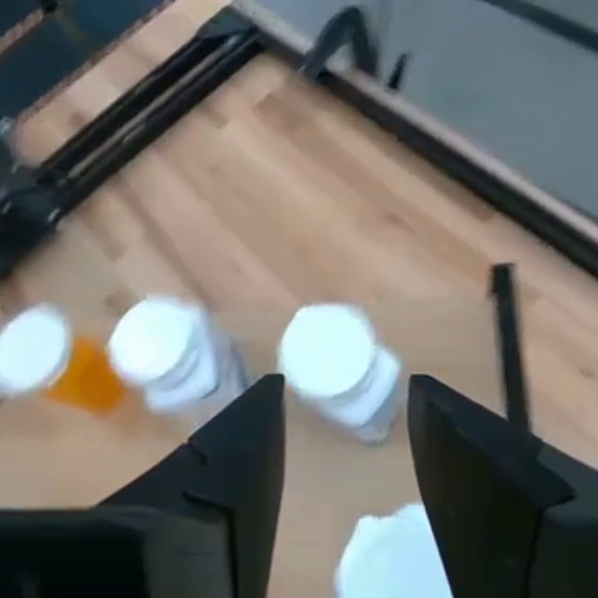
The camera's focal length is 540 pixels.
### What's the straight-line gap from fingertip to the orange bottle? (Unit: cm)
21.2 centimeters

